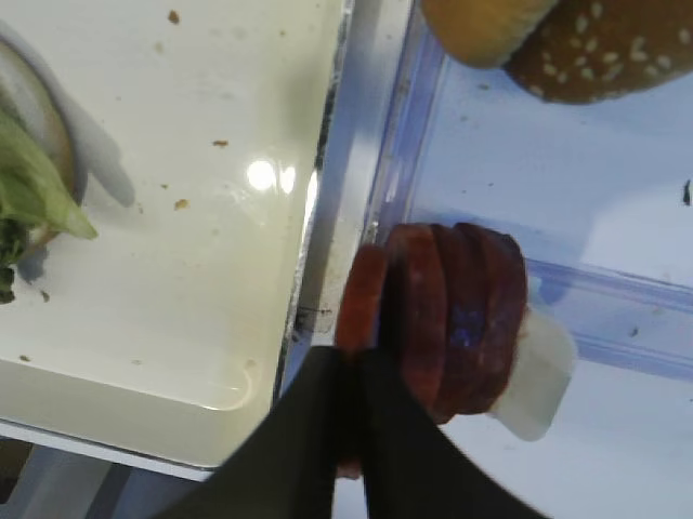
Question: nearer the camera? point (328, 112) or point (657, 233)
Answer in a sentence.
Answer: I'd say point (328, 112).

Question: What is the depth value of point (667, 145)? (in cm) Roughly is fine. Tell me briefly.
Answer: Roughly 17 cm from the viewpoint.

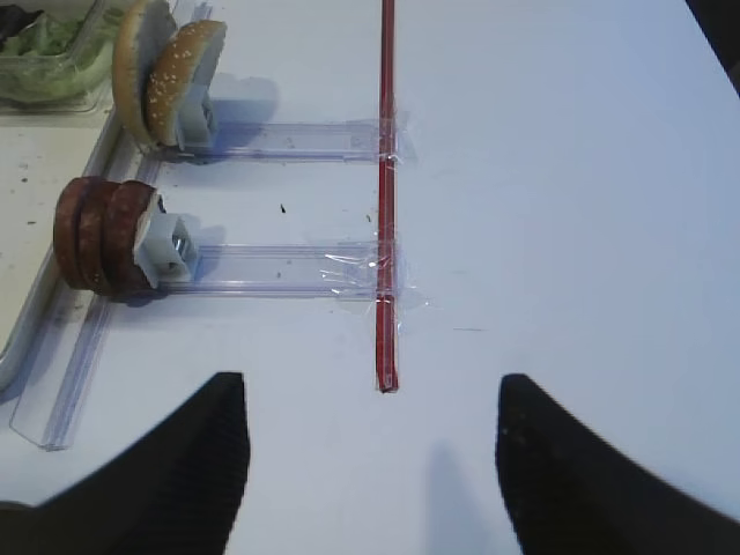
Question: nearer the camera? point (180, 438) or point (158, 282)
Answer in a sentence.
Answer: I'd say point (180, 438).

Question: What is the depth value of the red strip seen at (387, 208)? (in cm) Roughly is fine. Tell me briefly.
Answer: Roughly 38 cm from the viewpoint.

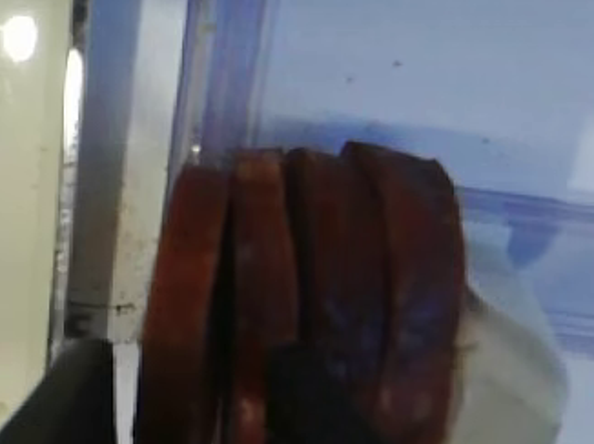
Question: nearer the camera? point (354, 181) or point (121, 97)
Answer in a sentence.
Answer: I'd say point (354, 181).

Question: What is the depth value of the white block seen at (507, 392)? (in cm) Roughly is fine. Tell me briefly.
Answer: Roughly 14 cm from the viewpoint.

